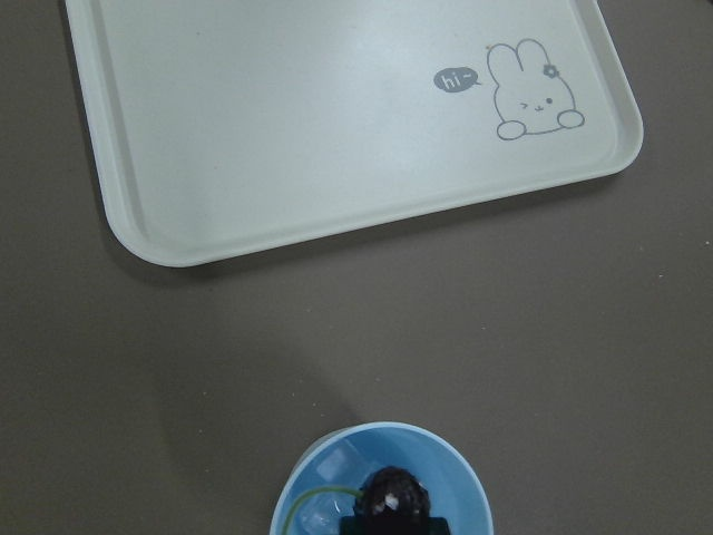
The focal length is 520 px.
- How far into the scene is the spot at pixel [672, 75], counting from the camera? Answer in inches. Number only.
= 13.4
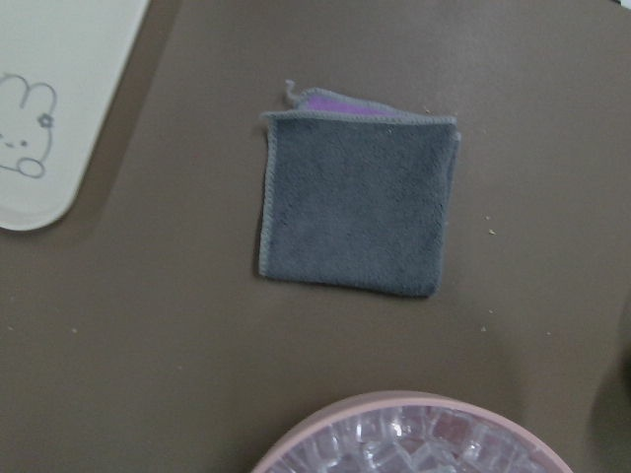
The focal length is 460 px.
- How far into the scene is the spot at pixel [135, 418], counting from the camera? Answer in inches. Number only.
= 12.0
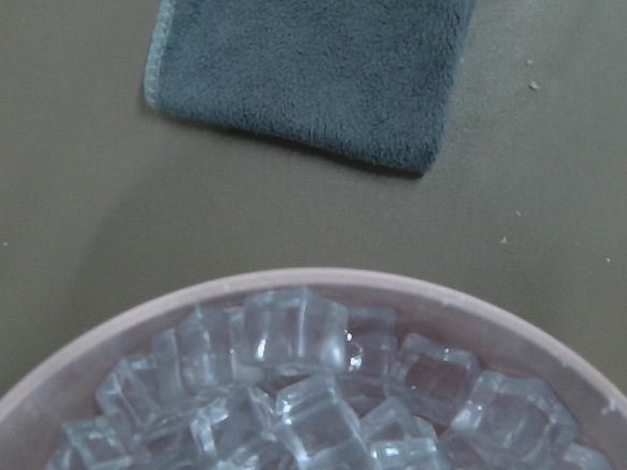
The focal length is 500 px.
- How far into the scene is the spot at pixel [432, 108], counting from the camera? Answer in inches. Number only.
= 7.9
